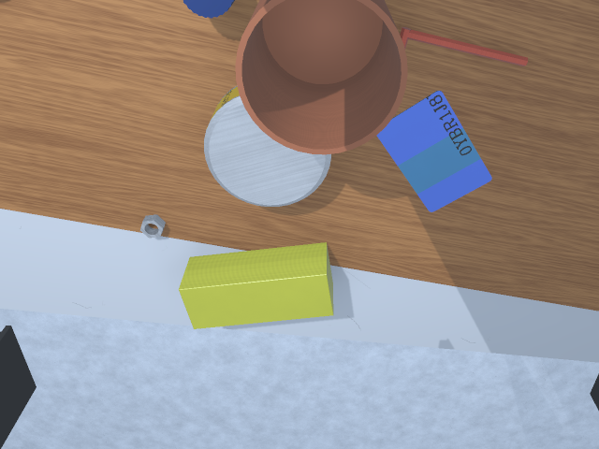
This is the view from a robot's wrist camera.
Looking through the camera, the mug near (321, 72) is about 34.8 centimeters away.
Looking through the camera, the point at (54, 163) is about 40.0 centimeters away.
Looking through the camera, the can near (257, 159) is about 35.2 centimeters away.
